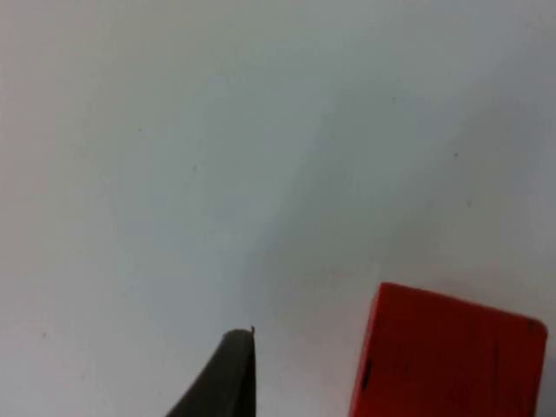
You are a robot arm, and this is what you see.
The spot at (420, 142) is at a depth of 23 cm.
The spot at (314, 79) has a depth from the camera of 24 cm.
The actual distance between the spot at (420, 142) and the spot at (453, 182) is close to 2 cm.
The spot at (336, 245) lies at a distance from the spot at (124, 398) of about 11 cm.
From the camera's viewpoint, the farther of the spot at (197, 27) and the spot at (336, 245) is the spot at (197, 27).
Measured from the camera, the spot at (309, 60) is 24 cm away.
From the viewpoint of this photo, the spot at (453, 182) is 22 cm away.
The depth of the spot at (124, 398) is 22 cm.
